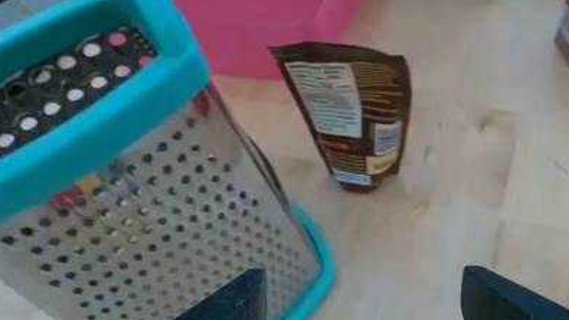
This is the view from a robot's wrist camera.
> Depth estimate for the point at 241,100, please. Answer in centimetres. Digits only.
43.1
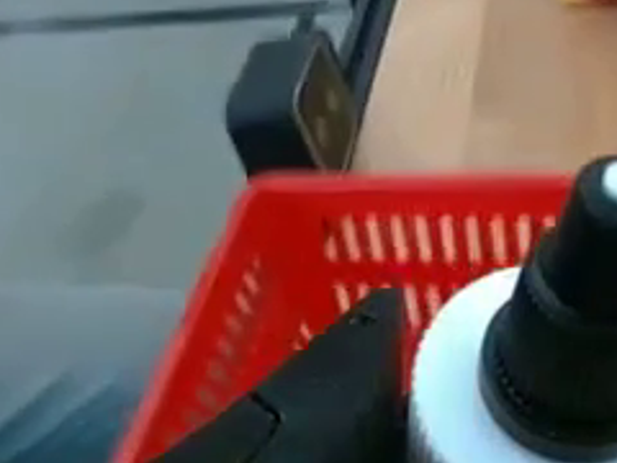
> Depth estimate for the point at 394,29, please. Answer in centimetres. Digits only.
37.8
